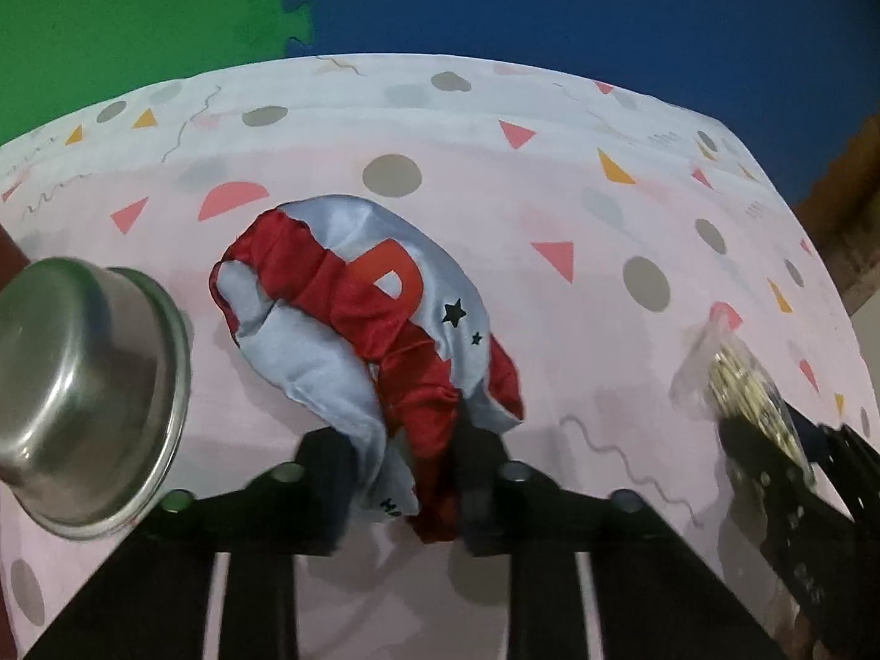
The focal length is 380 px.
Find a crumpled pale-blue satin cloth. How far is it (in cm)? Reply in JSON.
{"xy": [344, 330], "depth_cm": 10.8}
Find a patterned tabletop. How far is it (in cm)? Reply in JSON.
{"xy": [528, 183], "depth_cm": 20.0}
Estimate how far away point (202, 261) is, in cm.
15.4
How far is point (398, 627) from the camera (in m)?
0.088
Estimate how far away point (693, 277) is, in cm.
17.7
